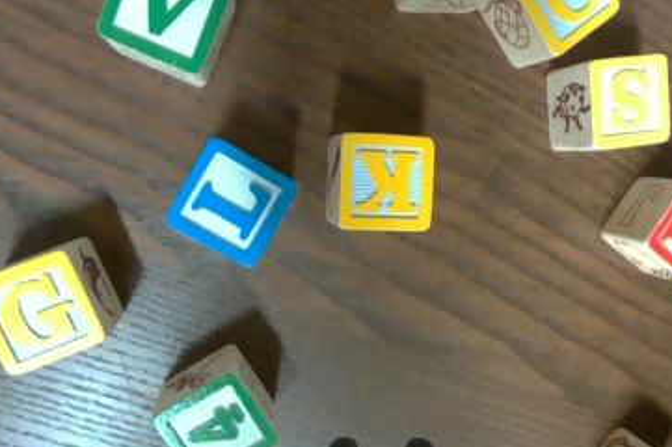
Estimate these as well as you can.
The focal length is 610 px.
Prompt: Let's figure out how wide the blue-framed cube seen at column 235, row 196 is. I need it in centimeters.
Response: Around 2.9 centimeters, I'd say.

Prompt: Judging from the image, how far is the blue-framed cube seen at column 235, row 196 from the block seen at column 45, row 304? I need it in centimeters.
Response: The distance is about 6.3 centimeters.

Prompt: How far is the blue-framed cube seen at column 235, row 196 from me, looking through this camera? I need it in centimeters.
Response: I'd say 18.1 centimeters.

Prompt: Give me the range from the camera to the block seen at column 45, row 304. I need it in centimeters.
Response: The depth is 17.4 centimeters.

